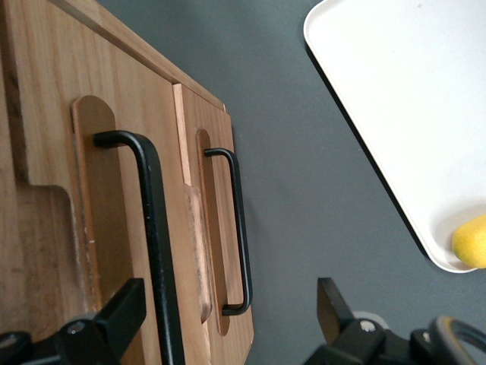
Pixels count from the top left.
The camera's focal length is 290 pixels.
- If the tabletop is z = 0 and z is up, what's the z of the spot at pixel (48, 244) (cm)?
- It's 30.8 cm up.
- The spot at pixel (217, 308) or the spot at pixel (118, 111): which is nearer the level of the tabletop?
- It's the spot at pixel (217, 308).
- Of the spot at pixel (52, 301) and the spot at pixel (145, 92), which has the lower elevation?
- It's the spot at pixel (145, 92).
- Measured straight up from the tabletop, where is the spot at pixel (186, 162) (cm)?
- Its height is 16.4 cm.
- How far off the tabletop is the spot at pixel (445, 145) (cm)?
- Its height is 0.0 cm.
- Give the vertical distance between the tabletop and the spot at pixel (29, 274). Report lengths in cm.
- It's 31.9 cm up.
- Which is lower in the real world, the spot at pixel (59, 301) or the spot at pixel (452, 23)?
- The spot at pixel (452, 23) is lower.
